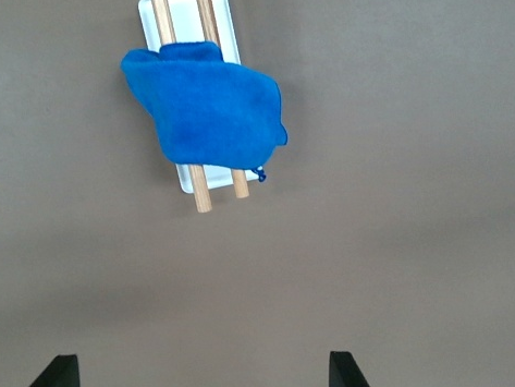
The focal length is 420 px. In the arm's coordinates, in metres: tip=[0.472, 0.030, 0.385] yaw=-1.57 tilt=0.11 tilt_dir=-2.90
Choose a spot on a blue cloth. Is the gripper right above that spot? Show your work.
Blue cloth: pixel (213, 109)
Spot straight below the gripper: (216, 189)
Error right in the picture ≈ 0.001 m
Error up in the picture ≈ 0.099 m
Picture right, in the arm's axes = (cos(yaw), sin(yaw)) = (cos(-1.57), sin(-1.57)) = (0.001, -1.000)
Picture up, in the arm's axes = (-sin(yaw), cos(yaw)) = (1.000, 0.001)
Move = error right × picture right + error up × picture up = 0.001 × (0.001, -1.000) + 0.099 × (1.000, 0.001) = (0.099, -0.001) m
Target = tip + move = (0.472, 0.030) + (0.099, -0.001) = (0.571, 0.029) m
Distance to move = √(0.099² + (-0.001)²) = 0.099 m
Lined up (within 0.02 m)? 0.099 ≥ 0.02, so no
